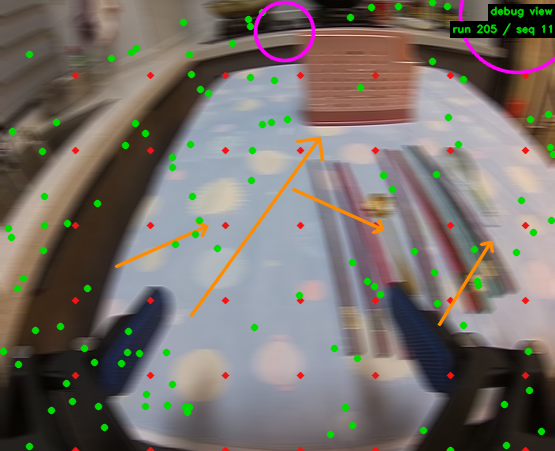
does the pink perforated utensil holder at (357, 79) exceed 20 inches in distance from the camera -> no
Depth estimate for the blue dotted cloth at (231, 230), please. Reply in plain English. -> Looks like 10.8 inches.
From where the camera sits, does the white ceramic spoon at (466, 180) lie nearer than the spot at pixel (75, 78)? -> yes
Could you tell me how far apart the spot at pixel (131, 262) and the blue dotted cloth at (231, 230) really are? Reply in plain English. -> Approximately 4.8 inches.
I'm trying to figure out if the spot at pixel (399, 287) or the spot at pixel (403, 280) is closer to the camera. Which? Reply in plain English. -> That would be the spot at pixel (399, 287).
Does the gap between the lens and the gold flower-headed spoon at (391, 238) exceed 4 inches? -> yes
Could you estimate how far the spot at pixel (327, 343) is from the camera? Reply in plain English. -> 7.6 inches, roughly.
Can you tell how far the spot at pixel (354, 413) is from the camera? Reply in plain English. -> I'd say 6.1 inches.
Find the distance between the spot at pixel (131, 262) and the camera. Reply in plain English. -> About 10.5 inches.
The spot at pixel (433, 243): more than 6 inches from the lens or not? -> yes
